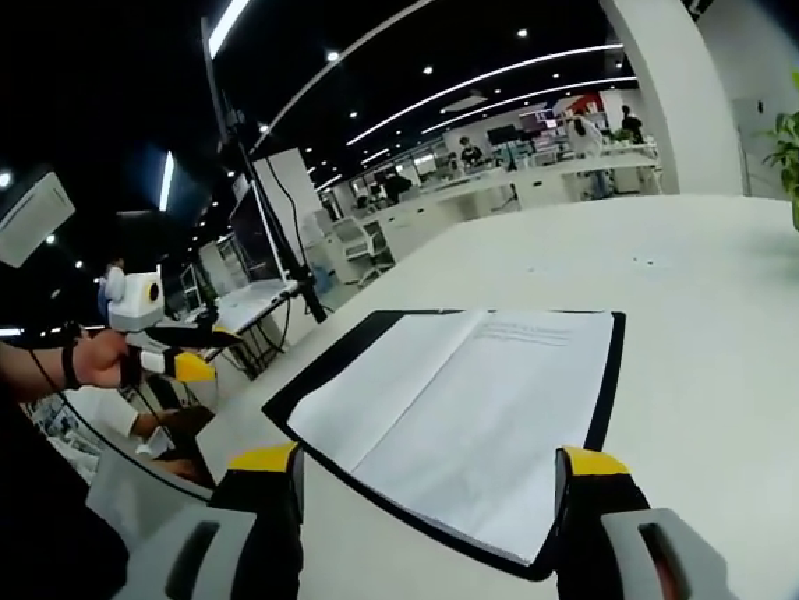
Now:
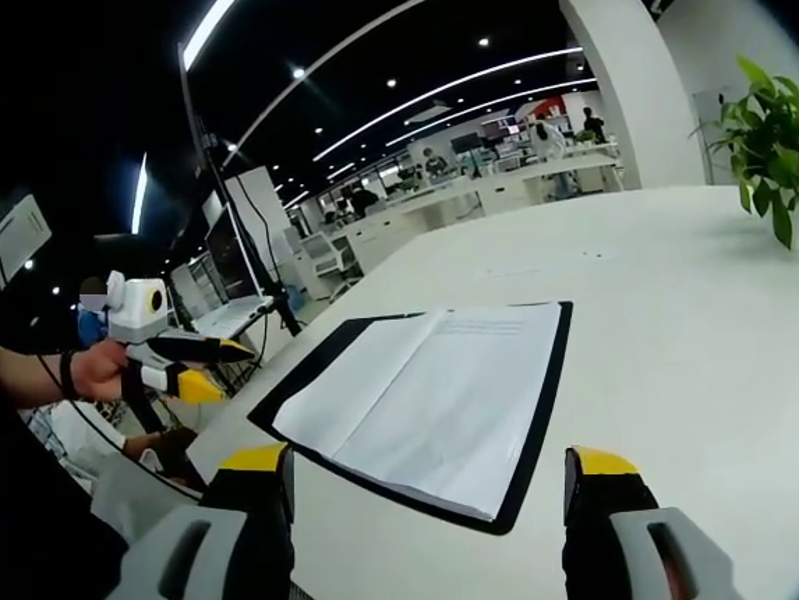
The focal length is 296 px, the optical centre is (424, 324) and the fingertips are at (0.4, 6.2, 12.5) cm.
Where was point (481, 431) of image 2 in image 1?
[524, 463]
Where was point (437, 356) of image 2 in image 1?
[475, 363]
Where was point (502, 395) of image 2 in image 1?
[549, 418]
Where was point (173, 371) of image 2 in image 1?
[170, 355]
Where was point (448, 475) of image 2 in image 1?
[484, 513]
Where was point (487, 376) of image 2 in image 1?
[533, 392]
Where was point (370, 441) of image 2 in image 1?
[396, 458]
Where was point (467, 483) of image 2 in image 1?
[505, 524]
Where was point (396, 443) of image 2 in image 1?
[426, 465]
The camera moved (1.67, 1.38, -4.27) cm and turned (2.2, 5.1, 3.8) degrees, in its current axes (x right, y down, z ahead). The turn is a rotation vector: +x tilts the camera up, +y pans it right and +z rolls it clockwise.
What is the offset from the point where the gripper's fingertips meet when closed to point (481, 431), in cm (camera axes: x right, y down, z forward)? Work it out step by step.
Same point in image 1: (524, 463)
Lens distortion: too large to triangulate
Estimated depth: about 24.9 cm
Right of the camera: about 5.2 cm
Down from the camera: about 9.6 cm
Offset = (right, down, depth) - fingertips = (5.2, 9.6, 24.9) - (0.4, 6.2, 12.5) = (4.8, 3.4, 12.4) cm
Between the fingers? no
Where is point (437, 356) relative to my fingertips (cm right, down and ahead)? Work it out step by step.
Same point in image 1: (475, 363)
Lens distortion: small
Without the rotation = (475, 363) rotated by (-2.2, -5.1, -3.8) degrees = (451, 372)
Parallax in y = 372 - 356 = 16 px
Pixels from centre = 372 - 324 = 48 px
Depth = (focal length * move down - pixels from centre * move ahead) / parallax = (296 * 1.38 - 48 * (-4.27)) / 16 = (408.48 - (-204.96)) / 16 = 613.44 / 16 = 38.3 cm
Right of the camera = (x - centre x) * depth / focal length = (437 - 424) * 38.3 / 296 = 1.7 cm
Down from the camera = (y - centre y) * depth / focal length = (356 - 324) * 38.3 / 296 = 4.1 cm
Offset = (right, down, depth) - fingertips = (1.7, 4.1, 38.3) - (0.4, 6.2, 12.5) = (1.3, -2.1, 25.8) cm
Between the fingers? no
